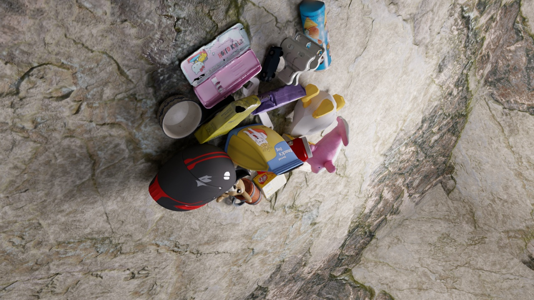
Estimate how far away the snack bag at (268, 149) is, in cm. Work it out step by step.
Edge pixels: (224, 147), (303, 161)
Actual size across the line of sight ≈ 24.9 cm
Size in pixels = √((303 − 224)² + (161 − 147)²) = 80 px
Focal length ≈ 380 px
Distance = focal length × actual size / size in pixels = 380 × 24.9 / 80 = 118.3 cm
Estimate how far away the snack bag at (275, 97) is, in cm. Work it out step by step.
Edge pixels: (251, 113), (306, 92)
Actual size across the line of sight ≈ 17.7 cm
Size in pixels = √((306 − 251)² + (113 − 92)²) = 59 px
Distance = focal length × actual size / size in pixels = 380 × 17.7 / 59 = 114.0 cm
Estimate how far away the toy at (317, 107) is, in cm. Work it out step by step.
Edge pixels: (316, 86), (291, 135)
Actual size across the line of sight ≈ 19.7 cm
Size in pixels = √((316 − 291)² + (135 − 86)²) = 55 px
Distance = focal length × actual size / size in pixels = 380 × 19.7 / 55 = 136.1 cm
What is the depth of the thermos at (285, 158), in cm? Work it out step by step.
Edge pixels: (267, 163), (310, 149)
Actual size across the line of sight ≈ 16.0 cm
Size in pixels = √((310 − 267)² + (163 − 149)²) = 45 px
Distance = focal length × actual size / size in pixels = 380 × 16.0 / 45 = 135.1 cm
